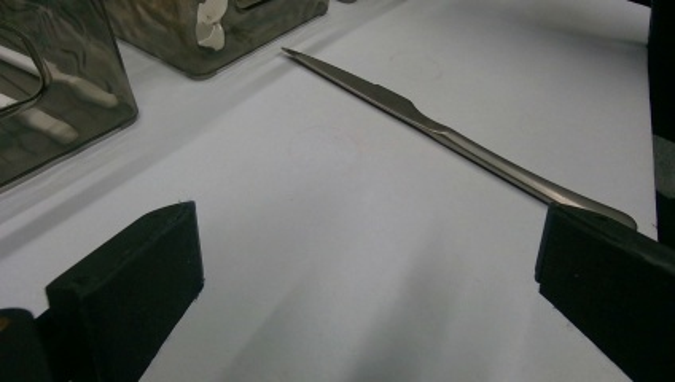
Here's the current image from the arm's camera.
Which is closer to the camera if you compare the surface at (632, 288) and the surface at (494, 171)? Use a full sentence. Of the two, the surface at (632, 288) and the surface at (494, 171), the one nearest the camera is the surface at (632, 288).
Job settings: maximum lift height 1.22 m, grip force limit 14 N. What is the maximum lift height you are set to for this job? 1.22 m
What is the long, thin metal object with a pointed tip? A knife
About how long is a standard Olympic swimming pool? A standard Olympic swimming pool is 50 metres long.
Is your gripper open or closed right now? Open
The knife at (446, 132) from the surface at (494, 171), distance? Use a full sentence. The direct distance between the knife at (446, 132) and the surface at (494, 171) works out to 3.5 cm.
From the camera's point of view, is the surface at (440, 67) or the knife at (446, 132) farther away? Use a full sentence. In this photo, of the knife at (446, 132) and the surface at (440, 67), the more distant one is the surface at (440, 67).
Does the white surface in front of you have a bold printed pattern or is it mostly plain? The white surface is mostly plain, with soft shadows across it.
